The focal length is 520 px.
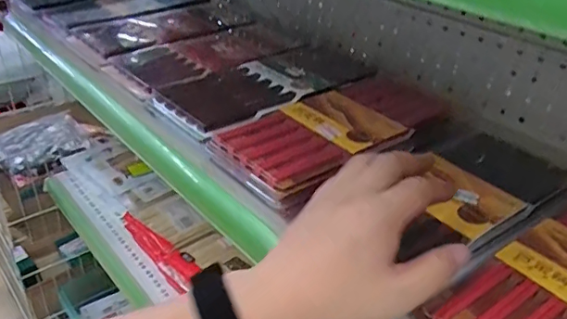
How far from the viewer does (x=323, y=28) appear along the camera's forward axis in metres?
0.809

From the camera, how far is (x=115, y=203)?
3.237 feet

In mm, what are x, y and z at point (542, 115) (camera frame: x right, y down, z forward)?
(291, -49, 585)

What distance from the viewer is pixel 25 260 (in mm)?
1403

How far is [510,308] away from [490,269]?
0.036 meters

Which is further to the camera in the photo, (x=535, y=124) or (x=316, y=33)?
(x=316, y=33)

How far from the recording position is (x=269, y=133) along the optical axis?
0.491 meters

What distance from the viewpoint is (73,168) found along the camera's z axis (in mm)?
1051

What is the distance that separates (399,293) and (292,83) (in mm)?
331

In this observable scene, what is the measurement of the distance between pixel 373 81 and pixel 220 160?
0.713 feet

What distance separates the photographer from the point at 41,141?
1.369m

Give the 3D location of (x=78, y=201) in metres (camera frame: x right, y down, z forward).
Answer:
(-0.425, 0.087, 1.081)

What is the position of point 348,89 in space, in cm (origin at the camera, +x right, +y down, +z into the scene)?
(7.2, -7.7, 57.7)

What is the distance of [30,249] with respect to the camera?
4.934 ft

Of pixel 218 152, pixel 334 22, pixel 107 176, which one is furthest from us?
pixel 107 176

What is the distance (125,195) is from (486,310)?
74.3 centimetres

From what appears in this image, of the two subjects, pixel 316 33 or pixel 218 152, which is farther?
pixel 316 33

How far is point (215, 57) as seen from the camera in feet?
2.070

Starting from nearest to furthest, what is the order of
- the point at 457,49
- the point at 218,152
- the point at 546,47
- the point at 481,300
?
the point at 481,300, the point at 218,152, the point at 546,47, the point at 457,49

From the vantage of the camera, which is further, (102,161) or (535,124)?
(102,161)

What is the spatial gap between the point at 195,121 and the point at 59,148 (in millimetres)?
848

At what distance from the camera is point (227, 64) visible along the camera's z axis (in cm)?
61.5
